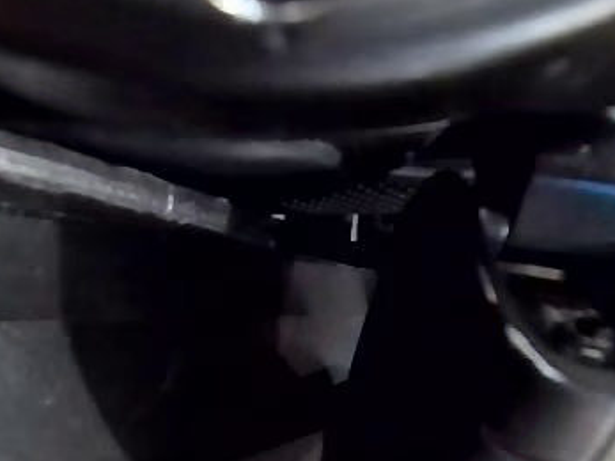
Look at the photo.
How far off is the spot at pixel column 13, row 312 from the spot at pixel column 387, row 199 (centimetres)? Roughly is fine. Roughly 5 centimetres.
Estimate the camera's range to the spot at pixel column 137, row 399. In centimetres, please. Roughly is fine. Roughly 8 centimetres.
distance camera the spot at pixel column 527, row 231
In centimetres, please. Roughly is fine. Roughly 5 centimetres.
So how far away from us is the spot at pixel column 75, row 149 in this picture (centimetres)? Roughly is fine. Roughly 6 centimetres.
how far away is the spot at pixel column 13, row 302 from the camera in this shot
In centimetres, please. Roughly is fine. Roughly 7 centimetres.
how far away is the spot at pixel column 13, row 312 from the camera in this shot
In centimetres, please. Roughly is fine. Roughly 7 centimetres.
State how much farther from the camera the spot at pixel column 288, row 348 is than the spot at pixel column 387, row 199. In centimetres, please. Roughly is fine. Roughly 2 centimetres.
